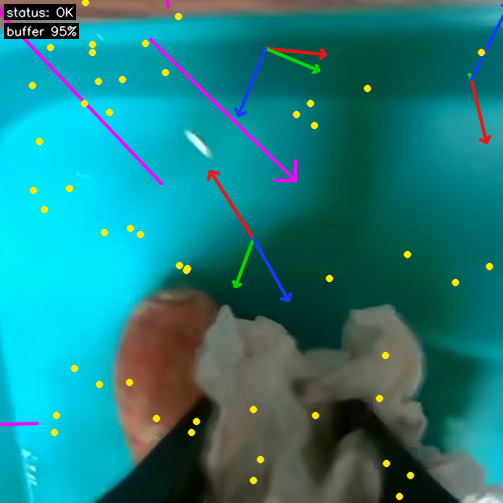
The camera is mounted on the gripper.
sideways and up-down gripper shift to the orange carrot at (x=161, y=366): 26 mm to the left; 5 mm up
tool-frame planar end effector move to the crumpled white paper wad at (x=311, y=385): 6 mm to the right; 11 mm up
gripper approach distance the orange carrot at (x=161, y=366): 8 mm
